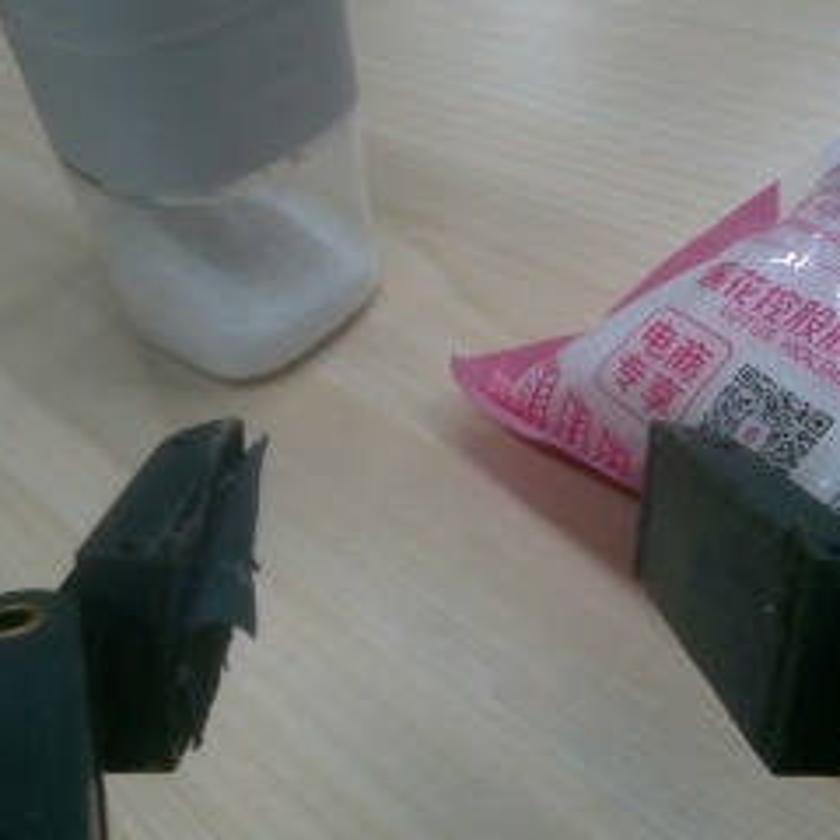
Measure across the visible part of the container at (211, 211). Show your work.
Actual size ~ 7.6 cm
Edges: (79, 194), (361, 166)
Size in pixels = sqrt((361 - 79)**2 + (194 - 166)**2) = 283 px
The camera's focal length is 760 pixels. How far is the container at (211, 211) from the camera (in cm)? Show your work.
Distance from the camera = focal length * actual size / size in pixels = 760 * 7.6 / 283 = 20.4 cm
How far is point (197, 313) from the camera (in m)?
0.216
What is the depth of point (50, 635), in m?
0.063
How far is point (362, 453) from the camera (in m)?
0.210
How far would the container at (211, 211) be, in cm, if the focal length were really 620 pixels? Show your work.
Distance from the camera = focal length * actual size / size in pixels = 620 * 7.6 / 283 = 16.7 cm
